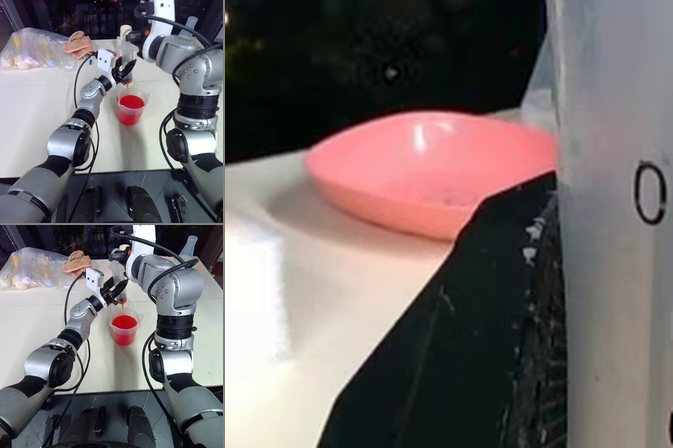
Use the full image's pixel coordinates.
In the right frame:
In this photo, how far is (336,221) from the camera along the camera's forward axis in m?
0.541

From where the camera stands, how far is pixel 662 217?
0.066 m

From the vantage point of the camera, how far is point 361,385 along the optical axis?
0.069 m

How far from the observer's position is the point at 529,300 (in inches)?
2.80

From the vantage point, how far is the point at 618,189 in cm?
6.8

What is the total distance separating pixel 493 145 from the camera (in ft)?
2.004

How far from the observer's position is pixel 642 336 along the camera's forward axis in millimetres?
72

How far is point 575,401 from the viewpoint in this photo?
82 millimetres

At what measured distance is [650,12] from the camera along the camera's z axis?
0.062 meters
